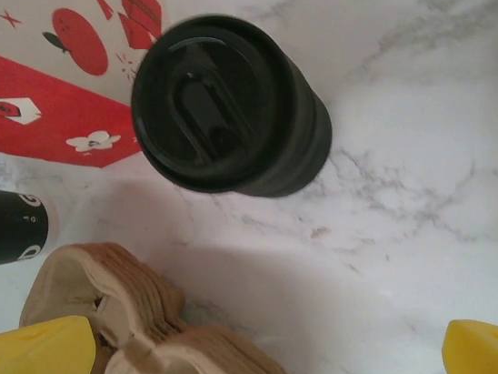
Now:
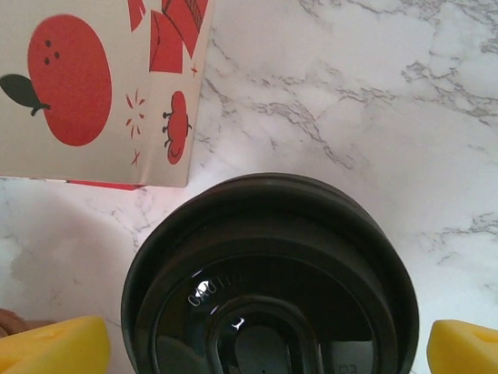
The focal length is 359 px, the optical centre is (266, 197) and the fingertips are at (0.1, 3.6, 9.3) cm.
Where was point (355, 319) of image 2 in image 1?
[233, 54]
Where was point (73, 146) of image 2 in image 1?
[91, 75]
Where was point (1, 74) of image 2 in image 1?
[42, 31]
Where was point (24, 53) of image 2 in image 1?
[50, 23]
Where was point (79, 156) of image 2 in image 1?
[96, 80]
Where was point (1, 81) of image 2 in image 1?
[43, 34]
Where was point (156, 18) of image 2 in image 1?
[124, 18]
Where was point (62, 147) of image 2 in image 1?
[84, 73]
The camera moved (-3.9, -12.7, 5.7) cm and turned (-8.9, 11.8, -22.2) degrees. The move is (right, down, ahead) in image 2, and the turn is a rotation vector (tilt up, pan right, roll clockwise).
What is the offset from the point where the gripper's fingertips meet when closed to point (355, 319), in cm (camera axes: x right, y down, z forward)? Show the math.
Same point in image 1: (233, 54)
Lens distortion: small
Without the rotation = (233, 54) rotated by (8.9, -11.8, 22.2) degrees = (227, -36)
Parallax in y = -36 - 319 = -355 px
Pixels from centre = -36 - 197 = -233 px
Depth = (focal length * move down - pixels from centre * move ahead) / parallax = (359 * (-12.7) - (-233) * 5.7) / (-355) = (-4559.3 - (-1328.1)) / (-355) = -3231.2 / (-355) = 9.1 cm
Right of the camera = (x - centre x) * depth / focal length = (355 - 266) * 9.1 / 359 = 2.3 cm
Down from the camera = (y - centre y) * depth / focal length = (319 - 197) * 9.1 / 359 = 3.1 cm
From the fingertips = (right, down, depth) - fingertips = (2.3, 3.1, 9.1) - (0.1, 3.6, 9.3) = (2.2, -0.5, -0.2) cm
Would the fingertips close on that exact spot? maybe
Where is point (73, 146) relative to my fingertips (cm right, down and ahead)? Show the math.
Same point in image 1: (91, 75)
Lens distortion: small
Without the rotation = (91, 75) rotated by (8.9, -11.8, 22.2) degrees = (56, -99)
Parallax in y = -99 - 146 = -245 px
Pixels from centre = -99 - 197 = -296 px
Depth = (focal length * move down - pixels from centre * move ahead) / parallax = (359 * (-12.7) - (-296) * 5.7) / (-245) = (-4559.3 - (-1687.2)) / (-245) = -2872.1 / (-245) = 11.7 cm
Right of the camera = (x - centre x) * depth / focal length = (73 - 266) * 11.7 / 359 = -6.3 cm
Down from the camera = (y - centre y) * depth / focal length = (146 - 197) * 11.7 / 359 = -1.7 cm
From the fingertips = (right, down, depth) - fingertips = (-6.3, -1.7, 11.7) - (0.1, 3.6, 9.3) = (-6.4, -5.3, 2.4) cm
Would the fingertips close on that exact spot? no
